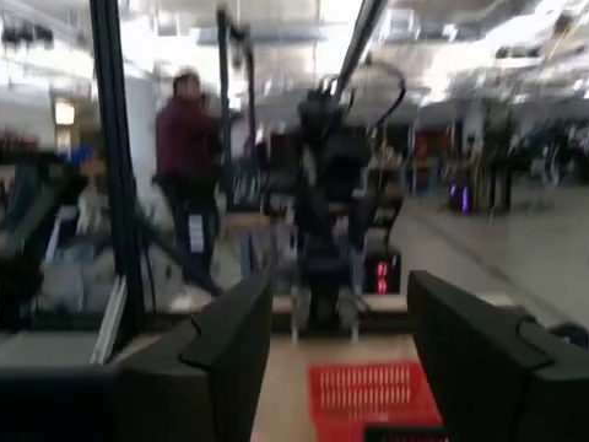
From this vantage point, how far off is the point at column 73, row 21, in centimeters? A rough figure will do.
371 cm

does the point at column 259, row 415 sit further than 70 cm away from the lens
no

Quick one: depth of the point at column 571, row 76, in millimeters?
4344 mm

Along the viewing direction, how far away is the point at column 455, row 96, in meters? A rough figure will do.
4.61 m

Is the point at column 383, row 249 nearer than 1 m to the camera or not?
no

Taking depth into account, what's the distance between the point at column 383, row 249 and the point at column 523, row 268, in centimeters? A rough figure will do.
184 cm

